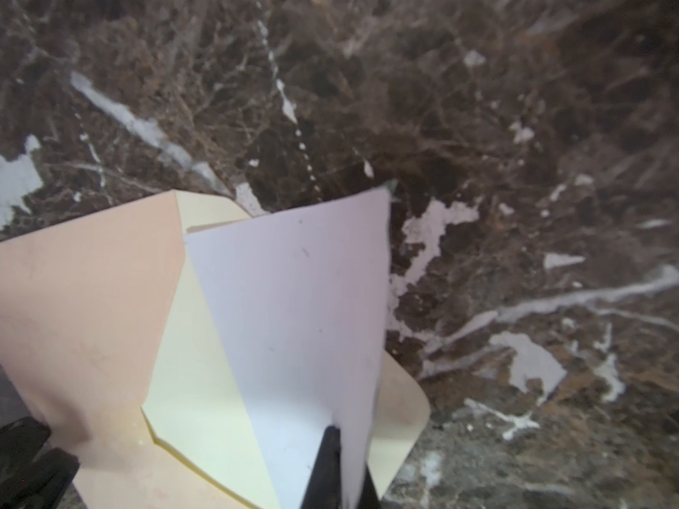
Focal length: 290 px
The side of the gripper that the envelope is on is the left.
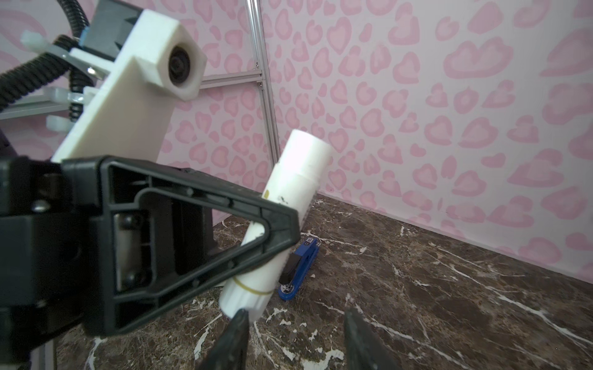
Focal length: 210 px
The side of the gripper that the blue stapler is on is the right.
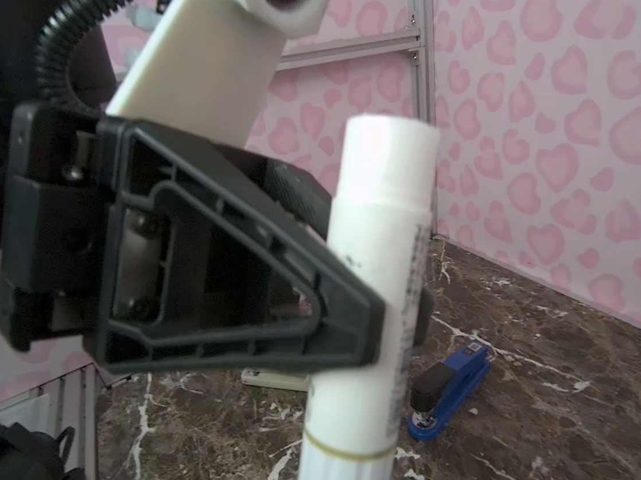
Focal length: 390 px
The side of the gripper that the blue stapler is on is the right.
